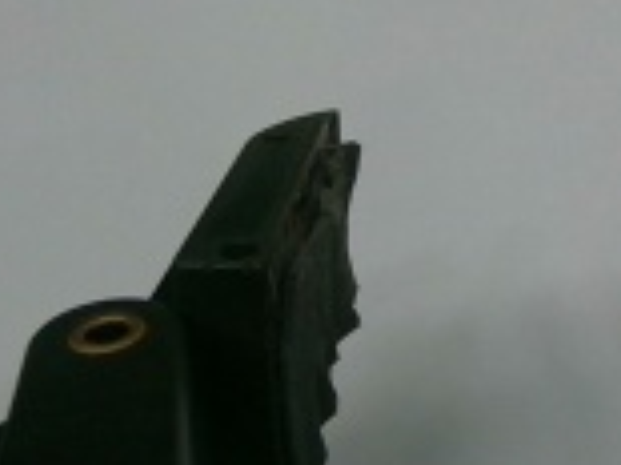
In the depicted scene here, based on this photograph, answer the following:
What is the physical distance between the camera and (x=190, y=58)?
0.753ft

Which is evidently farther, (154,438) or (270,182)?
(270,182)

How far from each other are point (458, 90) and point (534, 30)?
0.098ft

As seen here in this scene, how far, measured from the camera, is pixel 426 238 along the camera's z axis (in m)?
0.19

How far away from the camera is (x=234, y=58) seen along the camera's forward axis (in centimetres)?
22.8

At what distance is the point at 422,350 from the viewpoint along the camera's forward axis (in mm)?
173

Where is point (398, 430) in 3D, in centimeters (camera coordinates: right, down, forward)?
(1.7, 3.7, 16.4)

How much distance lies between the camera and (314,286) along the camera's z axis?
0.292ft

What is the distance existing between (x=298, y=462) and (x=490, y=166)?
12.7 centimetres

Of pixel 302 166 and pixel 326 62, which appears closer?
pixel 302 166

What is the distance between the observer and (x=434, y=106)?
0.21m

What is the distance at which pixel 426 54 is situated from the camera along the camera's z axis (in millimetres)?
220

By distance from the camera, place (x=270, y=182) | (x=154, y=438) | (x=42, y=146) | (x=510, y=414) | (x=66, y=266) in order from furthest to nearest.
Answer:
(x=42, y=146)
(x=66, y=266)
(x=510, y=414)
(x=270, y=182)
(x=154, y=438)

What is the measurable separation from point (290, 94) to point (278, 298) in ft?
0.48

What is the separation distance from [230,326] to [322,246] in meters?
0.02

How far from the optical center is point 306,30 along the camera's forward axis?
231mm

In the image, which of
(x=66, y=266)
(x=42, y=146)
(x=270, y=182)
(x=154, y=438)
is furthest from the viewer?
(x=42, y=146)

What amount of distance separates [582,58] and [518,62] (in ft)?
0.05

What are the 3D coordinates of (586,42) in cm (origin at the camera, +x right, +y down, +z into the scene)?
(7.2, -4.9, 21.6)

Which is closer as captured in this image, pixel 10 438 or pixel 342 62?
pixel 10 438

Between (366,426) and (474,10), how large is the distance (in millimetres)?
119

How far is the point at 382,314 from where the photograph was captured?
0.18 meters

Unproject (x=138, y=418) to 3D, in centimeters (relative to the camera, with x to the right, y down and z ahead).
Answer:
(-1.2, 1.3, 6.5)
